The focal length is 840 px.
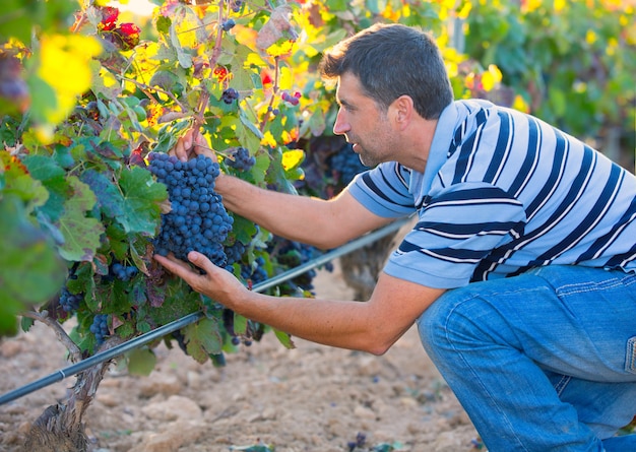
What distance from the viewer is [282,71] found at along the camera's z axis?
9.85ft

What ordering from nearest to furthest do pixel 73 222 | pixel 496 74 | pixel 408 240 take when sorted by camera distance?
pixel 73 222
pixel 408 240
pixel 496 74

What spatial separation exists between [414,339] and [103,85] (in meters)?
2.75

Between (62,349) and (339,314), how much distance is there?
2299 millimetres

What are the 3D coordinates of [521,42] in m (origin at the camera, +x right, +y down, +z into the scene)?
(1.47, -1.33, 6.04)

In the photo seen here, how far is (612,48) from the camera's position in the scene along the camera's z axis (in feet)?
25.4

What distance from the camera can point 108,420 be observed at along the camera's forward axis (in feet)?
10.7

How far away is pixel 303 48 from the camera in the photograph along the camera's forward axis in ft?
11.4

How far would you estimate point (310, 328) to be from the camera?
2.33 meters

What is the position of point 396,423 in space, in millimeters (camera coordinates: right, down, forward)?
(326, 817, 3471)

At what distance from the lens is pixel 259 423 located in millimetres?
3271

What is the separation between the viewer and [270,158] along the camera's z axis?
9.23 ft

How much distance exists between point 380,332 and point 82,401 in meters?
0.84

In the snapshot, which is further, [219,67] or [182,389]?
[182,389]

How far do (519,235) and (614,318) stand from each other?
353mm

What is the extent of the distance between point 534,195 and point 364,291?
186 centimetres

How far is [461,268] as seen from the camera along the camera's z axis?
2.26 m

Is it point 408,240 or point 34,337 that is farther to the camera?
point 34,337

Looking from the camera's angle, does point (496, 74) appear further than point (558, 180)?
Yes

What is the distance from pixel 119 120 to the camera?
86.2 inches

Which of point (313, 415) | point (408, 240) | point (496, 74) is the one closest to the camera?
point (408, 240)

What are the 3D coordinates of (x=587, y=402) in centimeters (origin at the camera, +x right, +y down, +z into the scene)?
(83, 55, 259)

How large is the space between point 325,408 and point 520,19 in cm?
404
